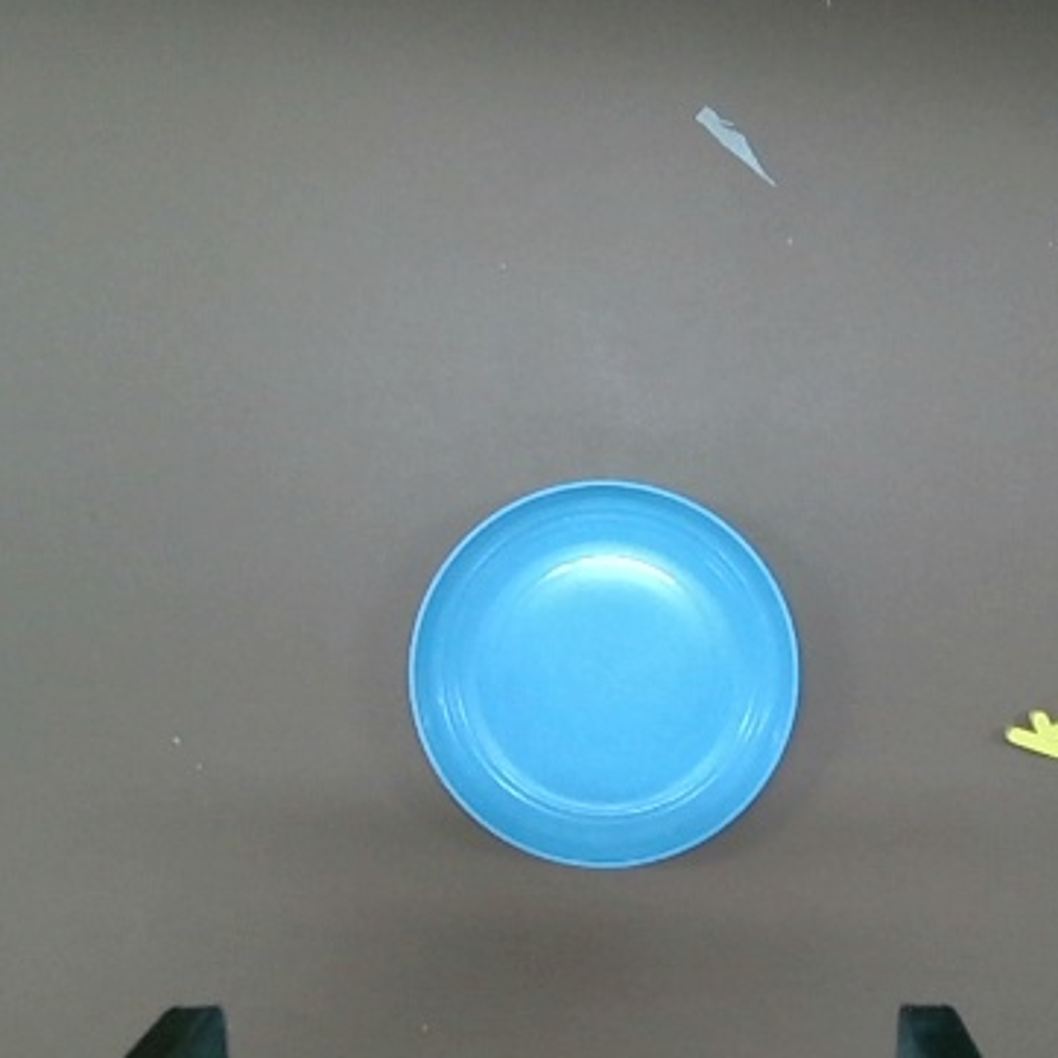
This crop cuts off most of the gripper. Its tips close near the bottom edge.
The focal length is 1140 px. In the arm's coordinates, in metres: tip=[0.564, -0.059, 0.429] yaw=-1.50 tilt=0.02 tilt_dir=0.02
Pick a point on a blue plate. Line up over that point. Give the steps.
Blue plate: at (606, 641)
Where the gripper would land: (618, 664)
Offset right in the image ≈ -0.006 m
Offset up in the image ≈ 0.011 m
Image right, in the arm's axes = (cos(yaw), sin(yaw)) = (cos(-1.50), sin(-1.50)) = (0.071, -0.997)
Image up, in the arm's axes = (-sin(yaw), cos(yaw)) = (0.997, 0.071)
Move = offset right × image right + offset up × image up = -0.006 × (0.071, -0.997) + 0.011 × (0.997, 0.071) = (0.011, 0.007) m
Target = tip + move = (0.564, -0.059) + (0.011, 0.007) = (0.575, -0.052) m
Distance to move = √(0.011² + 0.007²) = 0.013 m
Lined up already (within 0.02 m)? 0.013 < 0.02, so yes
